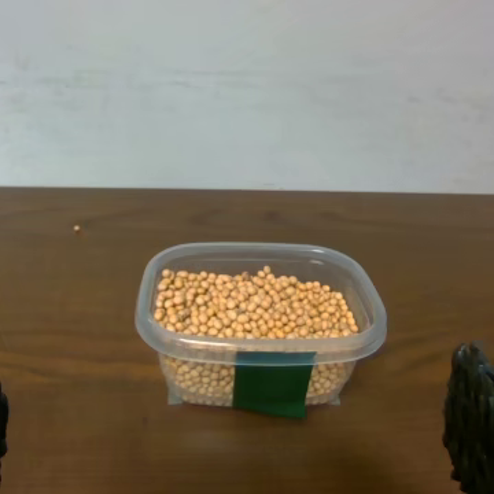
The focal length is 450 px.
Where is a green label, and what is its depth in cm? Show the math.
Pixel: (269, 393)
Edges: (235, 378), (308, 386)
Size in the image = sqrt((308 - 235)**2 + (386 - 378)**2) = 73 px
Actual size ~ 4.5 cm
Distance = focal length * actual size / size in the image = 450 * 4.5 / 73 = 27.7 cm
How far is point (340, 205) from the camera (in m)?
0.587
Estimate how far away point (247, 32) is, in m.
0.528
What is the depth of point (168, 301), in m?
0.296
